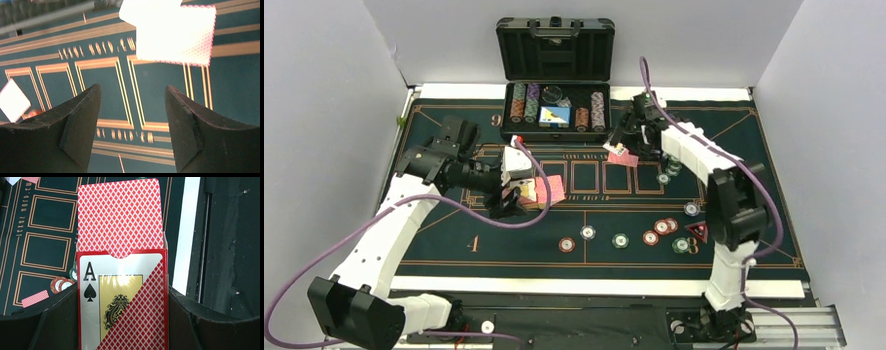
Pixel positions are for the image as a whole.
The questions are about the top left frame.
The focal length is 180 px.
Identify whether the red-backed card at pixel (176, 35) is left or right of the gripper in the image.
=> right
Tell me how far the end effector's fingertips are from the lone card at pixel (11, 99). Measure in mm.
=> approximately 343 millimeters
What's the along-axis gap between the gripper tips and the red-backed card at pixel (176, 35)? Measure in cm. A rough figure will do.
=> approximately 8 centimeters
